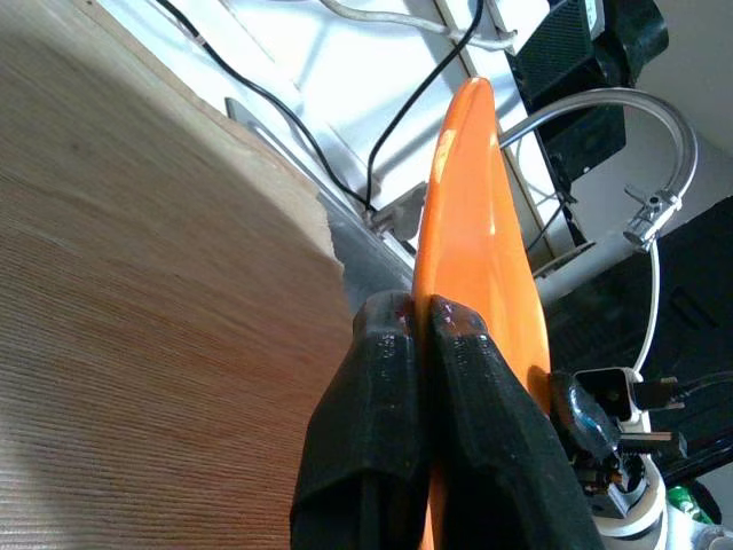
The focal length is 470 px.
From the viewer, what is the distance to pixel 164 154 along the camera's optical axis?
0.236m

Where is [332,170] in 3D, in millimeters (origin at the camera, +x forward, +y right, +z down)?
(554, -44, -131)

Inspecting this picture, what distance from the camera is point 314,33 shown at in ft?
1.452

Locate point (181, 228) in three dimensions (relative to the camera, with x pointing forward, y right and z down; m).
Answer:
(0.212, -0.086, -0.023)

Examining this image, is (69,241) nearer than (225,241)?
Yes

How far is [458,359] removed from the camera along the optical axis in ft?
0.236

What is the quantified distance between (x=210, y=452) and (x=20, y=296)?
2.80 inches

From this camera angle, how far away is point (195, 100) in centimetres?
30.7

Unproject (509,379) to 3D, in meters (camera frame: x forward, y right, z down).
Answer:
(0.070, 0.021, 0.015)

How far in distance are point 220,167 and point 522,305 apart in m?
0.197

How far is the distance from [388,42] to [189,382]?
427 millimetres

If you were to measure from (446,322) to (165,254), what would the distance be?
14.7cm

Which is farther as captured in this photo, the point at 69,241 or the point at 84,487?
the point at 69,241

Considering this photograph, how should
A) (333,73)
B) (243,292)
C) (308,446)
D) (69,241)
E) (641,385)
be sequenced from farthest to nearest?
(333,73)
(641,385)
(243,292)
(69,241)
(308,446)

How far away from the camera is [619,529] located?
0.295 meters

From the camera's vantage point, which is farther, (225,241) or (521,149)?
(521,149)

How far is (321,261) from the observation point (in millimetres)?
349

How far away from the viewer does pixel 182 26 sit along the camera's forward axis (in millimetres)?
368

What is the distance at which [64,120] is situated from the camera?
7.22 inches

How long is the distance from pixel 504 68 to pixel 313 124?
0.727ft

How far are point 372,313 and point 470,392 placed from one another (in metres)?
0.027

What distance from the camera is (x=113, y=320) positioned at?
0.484 feet

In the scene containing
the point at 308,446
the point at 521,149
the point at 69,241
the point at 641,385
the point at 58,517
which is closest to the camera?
the point at 308,446
